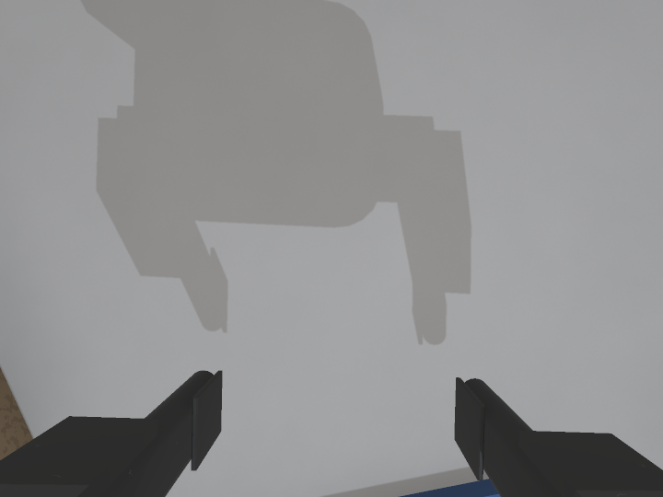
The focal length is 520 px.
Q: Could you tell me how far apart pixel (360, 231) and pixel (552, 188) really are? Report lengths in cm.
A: 7.4
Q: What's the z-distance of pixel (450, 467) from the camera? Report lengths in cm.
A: 19.3
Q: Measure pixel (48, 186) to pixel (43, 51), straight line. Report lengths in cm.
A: 5.6
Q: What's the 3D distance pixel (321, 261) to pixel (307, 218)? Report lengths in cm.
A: 1.8
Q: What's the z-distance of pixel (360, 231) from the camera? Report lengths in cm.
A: 20.0
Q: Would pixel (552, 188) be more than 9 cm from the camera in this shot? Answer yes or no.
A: Yes
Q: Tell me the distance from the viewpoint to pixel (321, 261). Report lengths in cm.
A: 20.0
